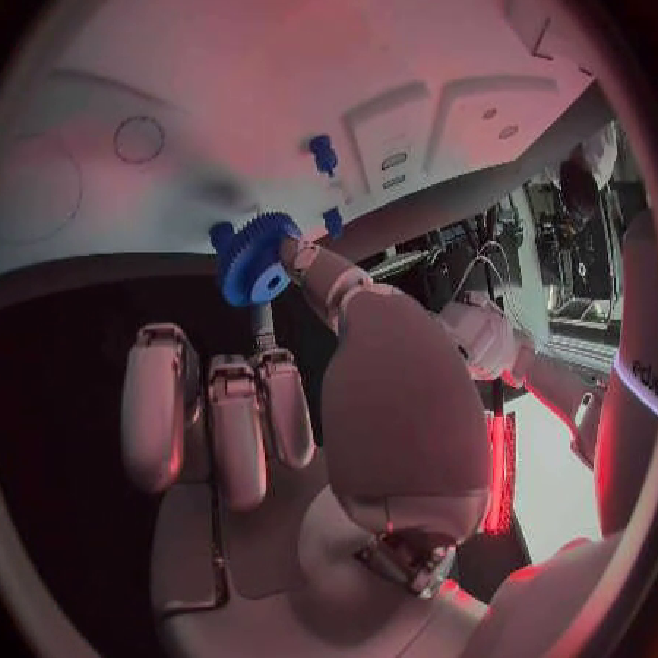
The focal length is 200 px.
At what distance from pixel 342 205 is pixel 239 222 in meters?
0.117

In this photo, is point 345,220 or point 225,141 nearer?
point 225,141

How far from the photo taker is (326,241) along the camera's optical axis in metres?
0.326

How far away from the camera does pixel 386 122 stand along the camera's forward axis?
0.099 metres

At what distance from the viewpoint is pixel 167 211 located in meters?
0.096

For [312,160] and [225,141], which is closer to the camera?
[225,141]

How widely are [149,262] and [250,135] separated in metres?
0.146

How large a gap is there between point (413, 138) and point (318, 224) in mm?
144

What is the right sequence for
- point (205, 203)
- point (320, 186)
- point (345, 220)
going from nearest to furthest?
point (205, 203) → point (320, 186) → point (345, 220)

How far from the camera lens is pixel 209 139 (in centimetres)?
7.0

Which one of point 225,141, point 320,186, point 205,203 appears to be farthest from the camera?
point 320,186

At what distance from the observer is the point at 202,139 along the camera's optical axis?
0.223 ft

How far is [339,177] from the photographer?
15.5 centimetres

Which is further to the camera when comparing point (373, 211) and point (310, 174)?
point (373, 211)

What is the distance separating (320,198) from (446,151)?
0.428ft

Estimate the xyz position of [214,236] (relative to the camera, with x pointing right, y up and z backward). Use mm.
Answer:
(-94, 63, -141)

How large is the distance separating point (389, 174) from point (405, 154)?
0.026 meters

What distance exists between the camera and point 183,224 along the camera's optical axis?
0.117 m

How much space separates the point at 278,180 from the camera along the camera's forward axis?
129 millimetres

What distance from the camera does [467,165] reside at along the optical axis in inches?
6.84

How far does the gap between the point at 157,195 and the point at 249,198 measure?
68 millimetres

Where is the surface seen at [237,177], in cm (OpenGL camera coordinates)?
(-5.8, 7.9, -10.6)

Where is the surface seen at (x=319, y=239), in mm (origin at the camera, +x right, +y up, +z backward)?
(-14, 111, -295)
